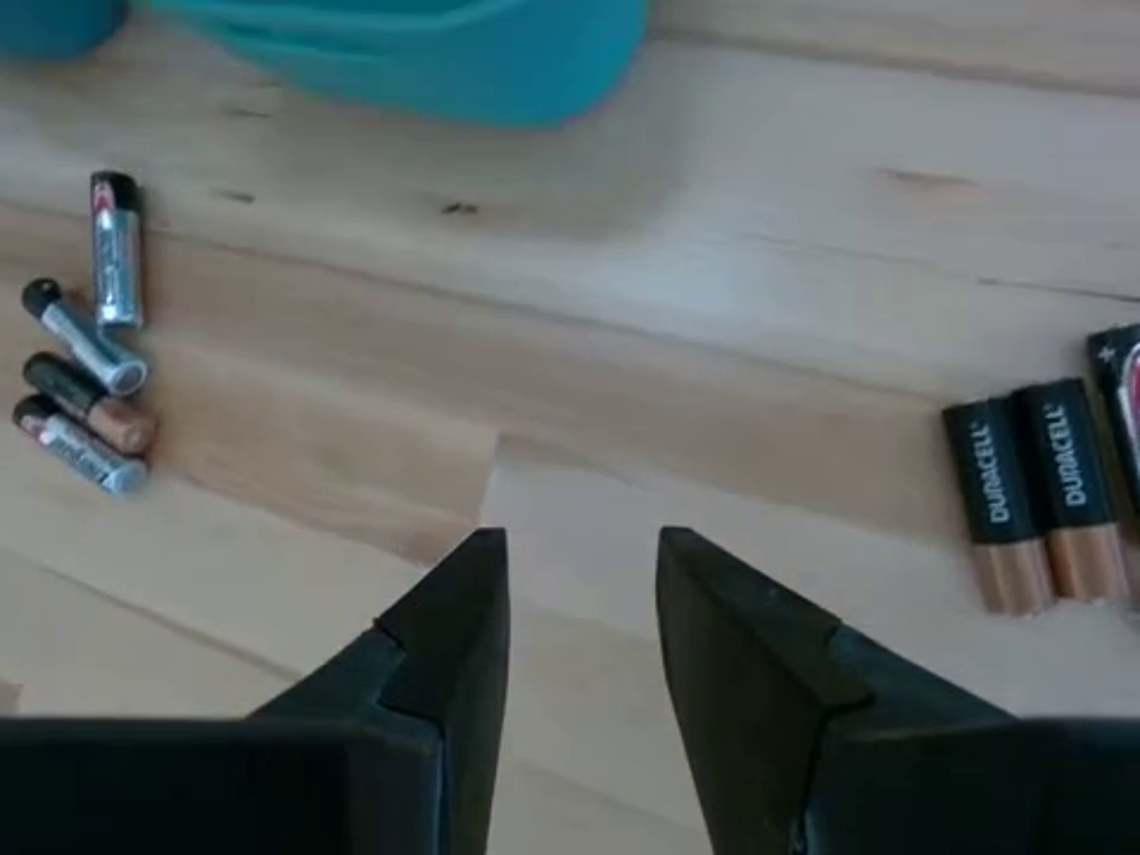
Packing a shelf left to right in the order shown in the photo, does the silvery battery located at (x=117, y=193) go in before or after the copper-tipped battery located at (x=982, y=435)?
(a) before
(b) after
(a) before
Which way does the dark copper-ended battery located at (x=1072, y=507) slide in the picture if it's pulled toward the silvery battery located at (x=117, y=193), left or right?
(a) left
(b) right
(a) left
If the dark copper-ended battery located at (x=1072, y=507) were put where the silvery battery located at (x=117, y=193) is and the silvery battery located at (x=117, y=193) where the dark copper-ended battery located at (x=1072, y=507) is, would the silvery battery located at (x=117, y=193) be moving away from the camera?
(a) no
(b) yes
(a) no
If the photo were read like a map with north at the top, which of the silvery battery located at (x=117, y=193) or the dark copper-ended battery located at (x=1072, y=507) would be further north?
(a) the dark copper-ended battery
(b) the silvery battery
(b) the silvery battery
